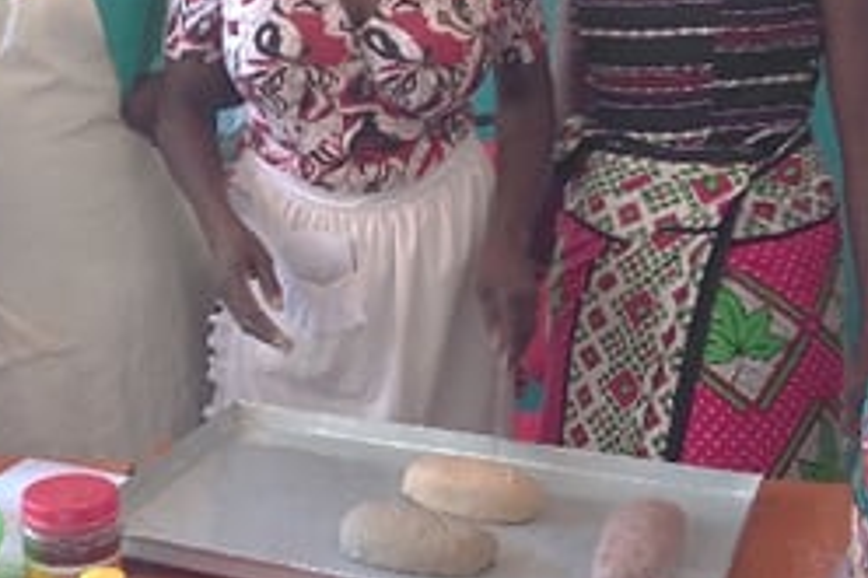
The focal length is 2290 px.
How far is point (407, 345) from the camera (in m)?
2.791
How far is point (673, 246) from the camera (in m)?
2.636
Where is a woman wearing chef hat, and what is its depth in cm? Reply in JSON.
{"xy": [40, 57], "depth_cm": 282.2}
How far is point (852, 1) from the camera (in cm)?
255.2
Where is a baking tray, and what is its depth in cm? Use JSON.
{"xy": [341, 460], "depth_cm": 230.0}
